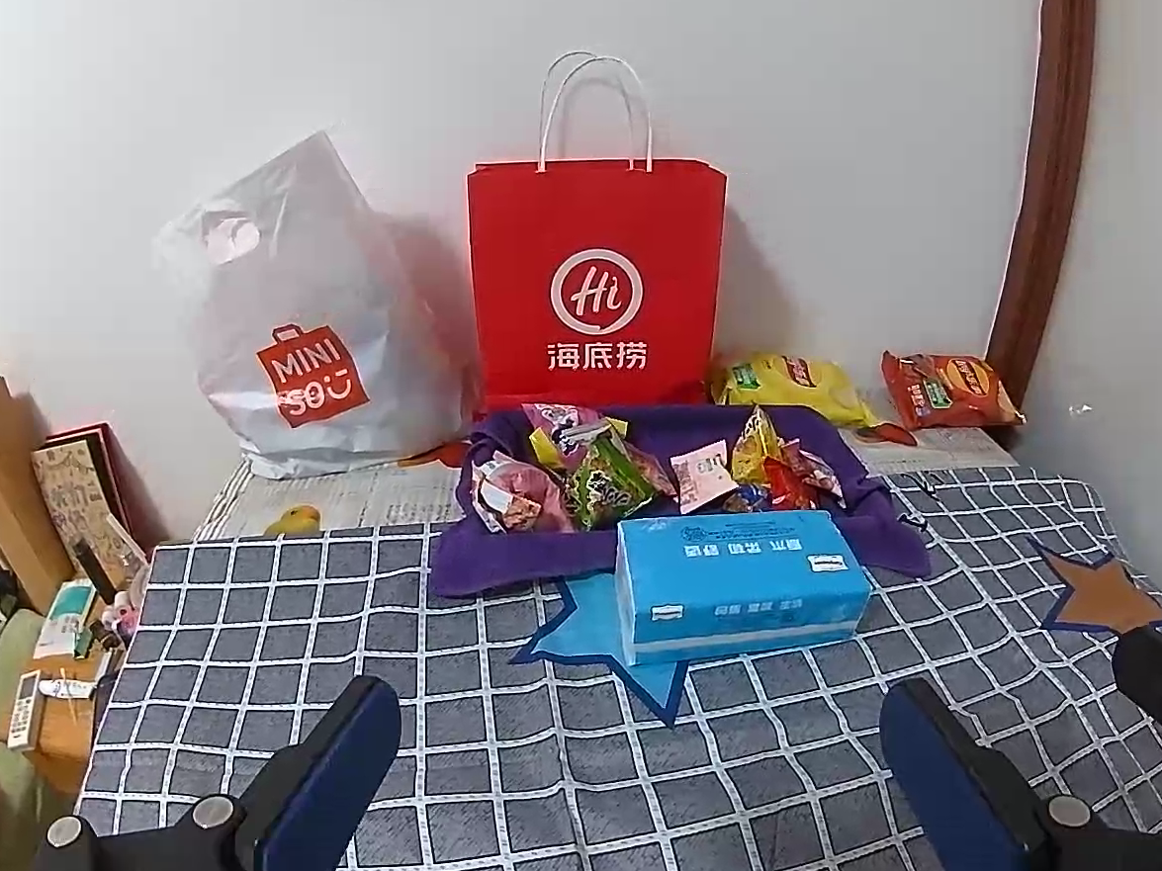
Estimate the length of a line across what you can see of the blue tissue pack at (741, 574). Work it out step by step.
Real span ~ 9.1 cm
Opposite edges: (737, 515), (747, 651)
Span in the image = sqrt((747 - 737)**2 + (651 - 515)**2) = 136 px
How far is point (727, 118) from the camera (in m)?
0.54
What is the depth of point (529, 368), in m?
0.57
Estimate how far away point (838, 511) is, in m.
0.50
